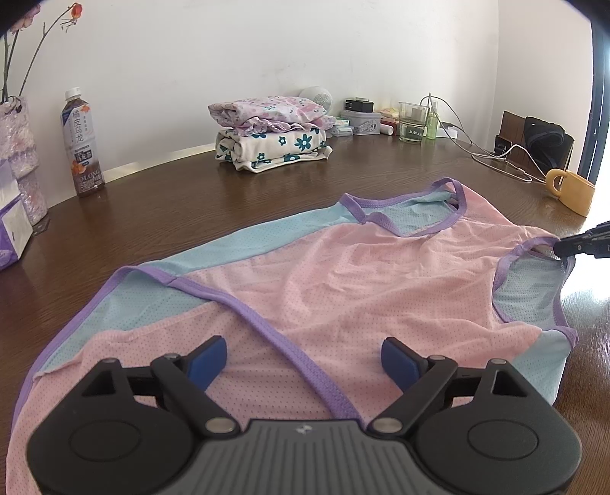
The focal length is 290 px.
Measured from the camera, the farther of the spot at pixel (364,207) and the spot at pixel (260,67) is the spot at pixel (260,67).
From the lens, the spot at pixel (477,267) is about 22.6 cm away.
Measured from the camera, the spot at pixel (148,346) is 15.7 cm away.
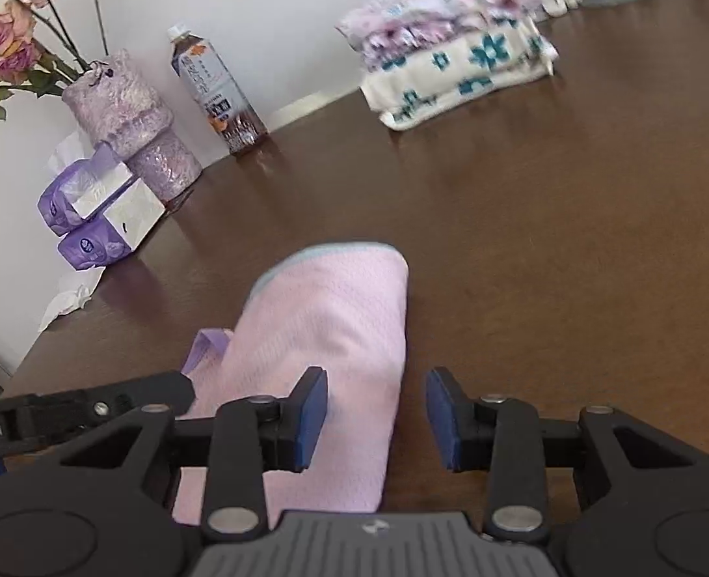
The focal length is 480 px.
Measured from the camera, the farther of the spot at pixel (522,211) and the spot at pixel (140,469) is the spot at pixel (522,211).
From the lens, the spot at pixel (551,202) is about 23.8 cm away.
Measured from the camera, the spot at pixel (562,287) is 19.3 cm away.
